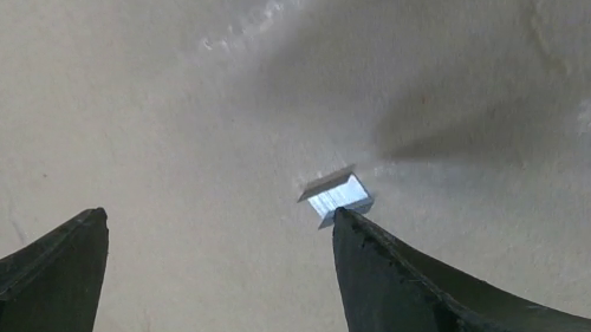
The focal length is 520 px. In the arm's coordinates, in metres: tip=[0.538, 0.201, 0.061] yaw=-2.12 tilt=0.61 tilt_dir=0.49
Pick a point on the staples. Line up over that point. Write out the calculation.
Staples: pixel (335, 192)
Where the gripper would land: (281, 179)
Offset right in the picture ≈ 0.020 m
Offset up in the picture ≈ 0.002 m
Picture right, in the arm's axes = (cos(yaw), sin(yaw)) = (cos(-2.12), sin(-2.12)) = (-0.522, -0.853)
Picture up, in the arm's axes = (-sin(yaw), cos(yaw)) = (0.853, -0.522)
Move = offset right × picture right + offset up × picture up = 0.020 × (-0.522, -0.853) + 0.002 × (0.853, -0.522) = (-0.009, -0.018) m
Goal = tip + move = (0.538, 0.201) + (-0.009, -0.018) = (0.529, 0.183) m
Length of the move = √((-0.009)² + (-0.018)²) = 0.02012 m
Lined up before moving (within 0.02 m)? 0.02012 ≥ 0.02, so no
